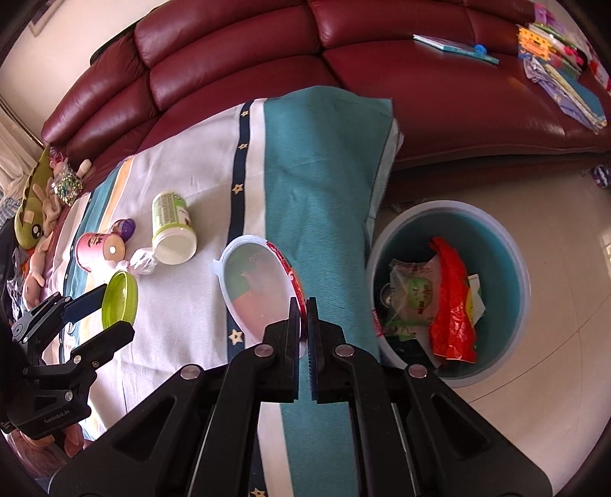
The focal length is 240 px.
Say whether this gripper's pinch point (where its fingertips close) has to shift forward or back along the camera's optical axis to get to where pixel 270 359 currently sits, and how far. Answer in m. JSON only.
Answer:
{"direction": "back", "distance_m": 0.056}

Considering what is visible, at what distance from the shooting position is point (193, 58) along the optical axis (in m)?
0.622

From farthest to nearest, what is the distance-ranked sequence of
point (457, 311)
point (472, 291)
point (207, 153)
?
point (207, 153) > point (472, 291) > point (457, 311)

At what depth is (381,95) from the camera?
1.364 ft

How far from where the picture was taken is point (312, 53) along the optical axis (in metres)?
0.661

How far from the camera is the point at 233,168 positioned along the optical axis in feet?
1.021

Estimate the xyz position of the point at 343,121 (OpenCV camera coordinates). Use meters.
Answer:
(0.078, -0.234, 0.391)

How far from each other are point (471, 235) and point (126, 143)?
1128mm

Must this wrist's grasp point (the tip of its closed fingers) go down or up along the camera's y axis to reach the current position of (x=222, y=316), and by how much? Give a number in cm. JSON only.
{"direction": "down", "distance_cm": 3.5}

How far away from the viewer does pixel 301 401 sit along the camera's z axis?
171 millimetres

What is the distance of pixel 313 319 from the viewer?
0.099 metres

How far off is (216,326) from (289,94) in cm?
39.8

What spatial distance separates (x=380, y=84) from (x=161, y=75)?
87.5 centimetres

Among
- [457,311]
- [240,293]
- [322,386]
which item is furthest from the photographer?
[457,311]

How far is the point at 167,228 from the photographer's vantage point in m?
0.229

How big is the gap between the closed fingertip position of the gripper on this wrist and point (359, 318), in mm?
83

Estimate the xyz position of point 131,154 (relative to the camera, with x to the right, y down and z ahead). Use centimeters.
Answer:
(-61.3, -33.1, 63.0)

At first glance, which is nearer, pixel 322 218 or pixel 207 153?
pixel 322 218

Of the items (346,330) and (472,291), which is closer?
(346,330)

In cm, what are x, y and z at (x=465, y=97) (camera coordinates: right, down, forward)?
(39.3, -36.1, 37.6)

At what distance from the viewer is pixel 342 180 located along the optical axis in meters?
0.264

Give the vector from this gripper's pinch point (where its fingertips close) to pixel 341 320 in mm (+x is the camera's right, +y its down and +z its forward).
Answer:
(32, 27, 65)

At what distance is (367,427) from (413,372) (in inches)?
1.12

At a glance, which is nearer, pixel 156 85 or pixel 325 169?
pixel 325 169

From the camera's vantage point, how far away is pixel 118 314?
138mm

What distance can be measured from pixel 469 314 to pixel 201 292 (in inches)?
13.12

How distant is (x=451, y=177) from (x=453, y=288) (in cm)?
41.1
